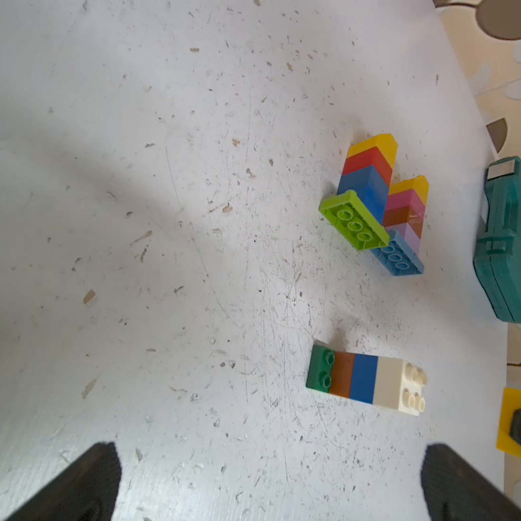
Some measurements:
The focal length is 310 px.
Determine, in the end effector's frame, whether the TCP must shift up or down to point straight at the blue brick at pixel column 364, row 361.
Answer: down
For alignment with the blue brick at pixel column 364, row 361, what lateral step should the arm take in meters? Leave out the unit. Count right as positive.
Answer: 0.068
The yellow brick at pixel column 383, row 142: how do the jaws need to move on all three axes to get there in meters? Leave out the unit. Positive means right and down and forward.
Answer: (0.102, -0.066, 0.242)
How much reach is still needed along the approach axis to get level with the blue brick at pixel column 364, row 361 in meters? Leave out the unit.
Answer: 0.117
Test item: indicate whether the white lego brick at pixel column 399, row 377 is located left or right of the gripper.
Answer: right
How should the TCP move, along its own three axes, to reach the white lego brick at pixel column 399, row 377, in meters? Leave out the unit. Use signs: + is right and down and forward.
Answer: (0.085, 0.058, 0.096)
